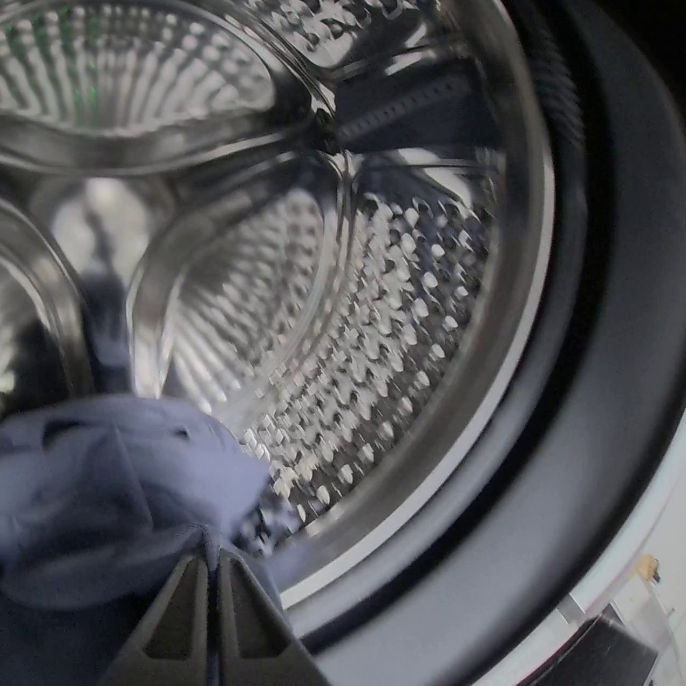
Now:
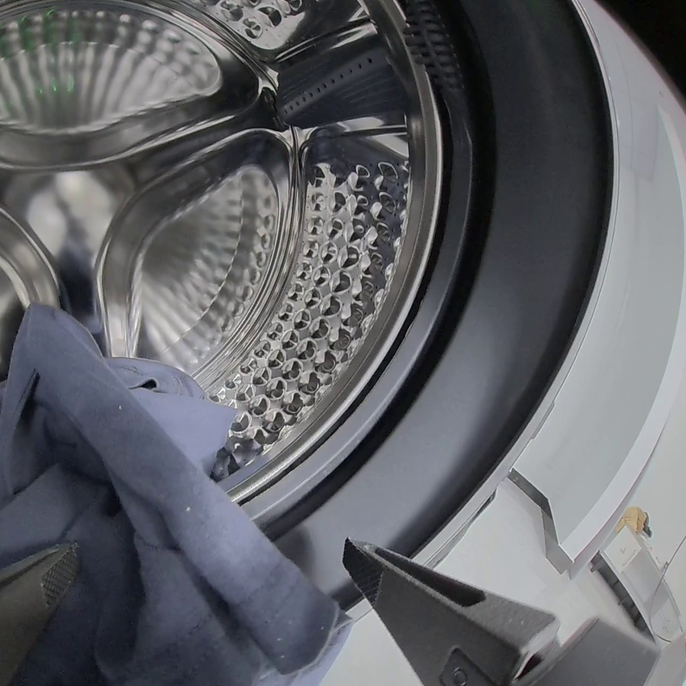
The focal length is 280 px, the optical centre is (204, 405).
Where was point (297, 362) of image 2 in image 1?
[338, 413]
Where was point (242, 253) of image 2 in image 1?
[281, 286]
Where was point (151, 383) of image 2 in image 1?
[182, 432]
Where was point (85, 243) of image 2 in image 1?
[115, 262]
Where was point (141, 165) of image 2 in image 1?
[182, 181]
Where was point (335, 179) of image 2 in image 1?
[391, 213]
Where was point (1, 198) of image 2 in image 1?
[25, 204]
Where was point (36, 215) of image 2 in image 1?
[63, 226]
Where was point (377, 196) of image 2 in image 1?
[436, 238]
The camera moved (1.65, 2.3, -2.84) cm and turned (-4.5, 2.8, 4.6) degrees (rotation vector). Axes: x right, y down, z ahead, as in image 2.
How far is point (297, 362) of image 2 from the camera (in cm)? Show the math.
In image 1: (338, 413)
Lens distortion: too large to triangulate
Depth ≈ 29.3 cm
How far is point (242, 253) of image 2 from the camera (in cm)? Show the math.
In image 1: (281, 286)
Lens distortion: too large to triangulate
Depth ≈ 31.9 cm
